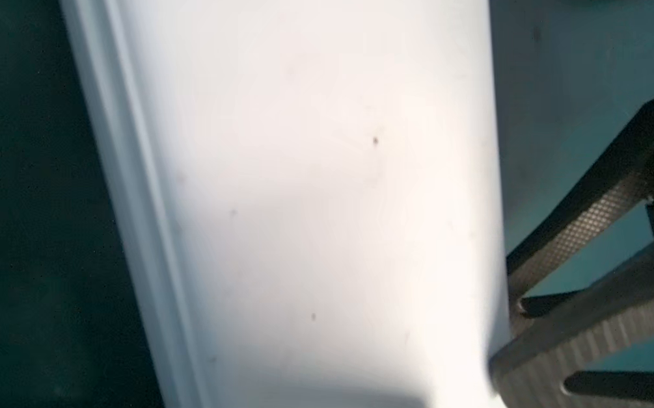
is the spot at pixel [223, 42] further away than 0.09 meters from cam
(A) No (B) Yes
A
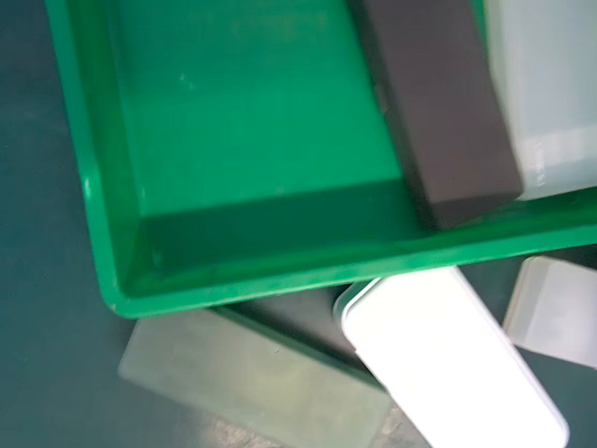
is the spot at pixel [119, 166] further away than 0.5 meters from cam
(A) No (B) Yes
A
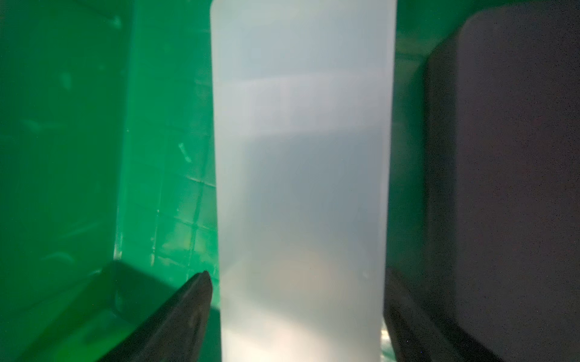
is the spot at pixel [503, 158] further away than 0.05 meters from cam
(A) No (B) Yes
B
